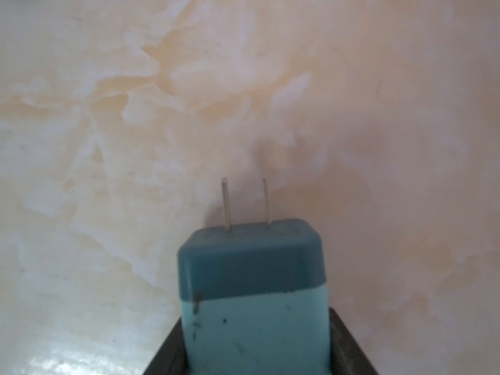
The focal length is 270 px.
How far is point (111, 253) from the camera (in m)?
0.099
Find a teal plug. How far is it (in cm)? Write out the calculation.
Location: (252, 276)
Endpoints: (181, 305), (327, 296)
Apparent span = √((327 − 181)² + (305 − 296)²) = 146 px
Actual span ≈ 3.9 cm
Depth = focal length × actual span / apparent span = 270 × 3.9 / 146 = 7.2 cm
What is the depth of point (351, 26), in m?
0.100
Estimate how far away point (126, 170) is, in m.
0.099
